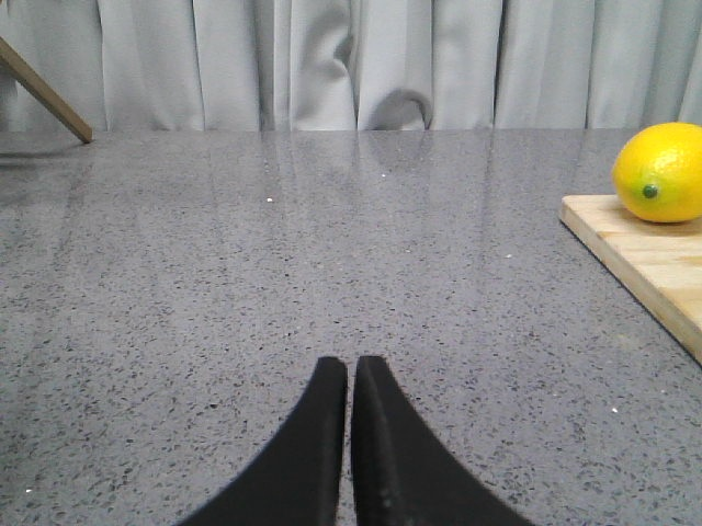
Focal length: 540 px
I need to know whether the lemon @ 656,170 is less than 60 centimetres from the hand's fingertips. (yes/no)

yes

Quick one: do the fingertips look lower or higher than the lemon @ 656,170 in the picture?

lower

